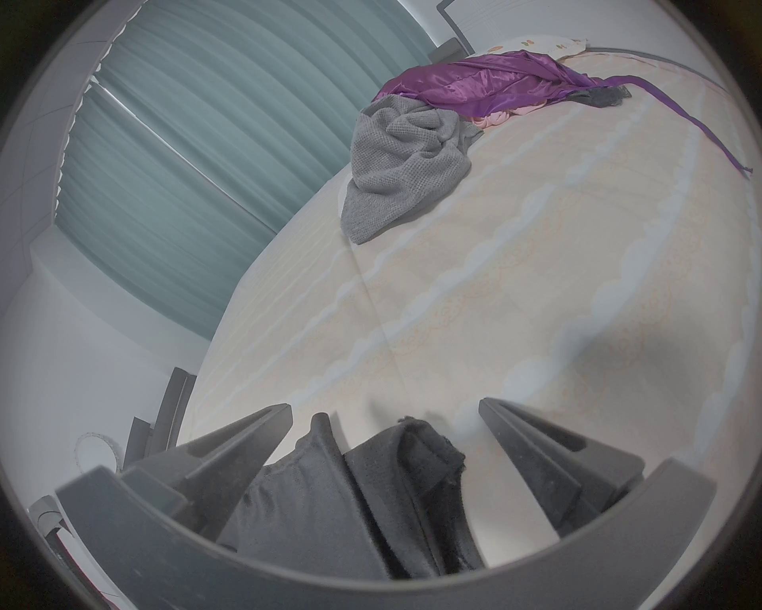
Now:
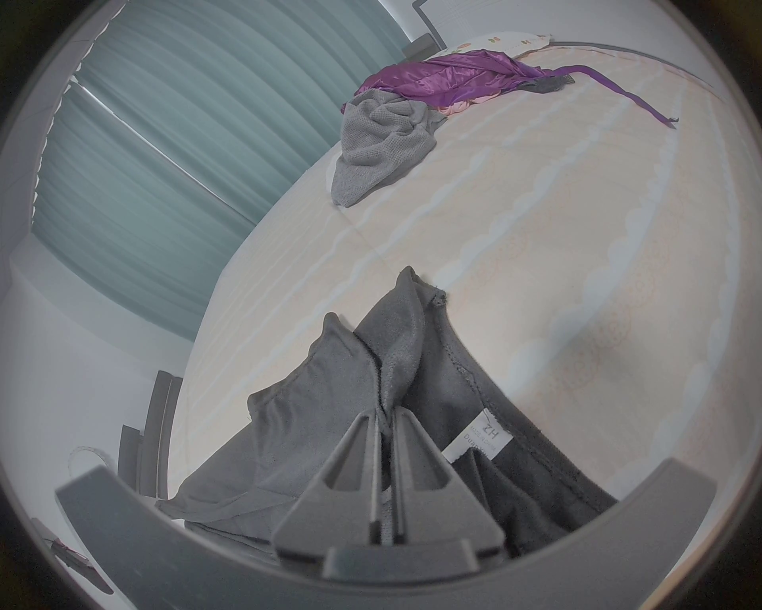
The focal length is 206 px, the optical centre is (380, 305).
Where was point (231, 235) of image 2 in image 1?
[252, 241]
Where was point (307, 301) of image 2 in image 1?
[302, 370]
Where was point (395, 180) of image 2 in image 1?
[416, 217]
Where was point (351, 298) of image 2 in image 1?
[347, 392]
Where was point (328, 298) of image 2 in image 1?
[323, 376]
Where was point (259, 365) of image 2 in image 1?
hidden
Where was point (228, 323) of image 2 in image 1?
[233, 349]
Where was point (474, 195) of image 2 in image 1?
[531, 271]
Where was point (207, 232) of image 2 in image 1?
[227, 237]
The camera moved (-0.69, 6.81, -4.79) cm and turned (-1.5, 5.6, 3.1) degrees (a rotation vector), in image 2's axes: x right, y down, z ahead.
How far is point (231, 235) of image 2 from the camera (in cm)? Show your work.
Match in image 1: (252, 241)
Lens distortion: too large to triangulate
Estimated depth ~ 133.4 cm
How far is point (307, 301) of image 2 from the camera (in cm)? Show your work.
Match in image 1: (302, 370)
Lens distortion: small
With the camera's turn undone = (302, 370) rotated by (1.5, -5.6, -3.1) degrees = (282, 372)
Shift in y = 372 - 301 = 71 px
Pixels from centre = 372 - 305 = 67 px
Depth = (focal length * move down - pixels from centre * move ahead) / shift = (206 * 6.81 - 67 * (-4.79)) / 71 = (1402.86 - (-320.93)) / 71 = 1723.79 / 71 = 24.3 cm
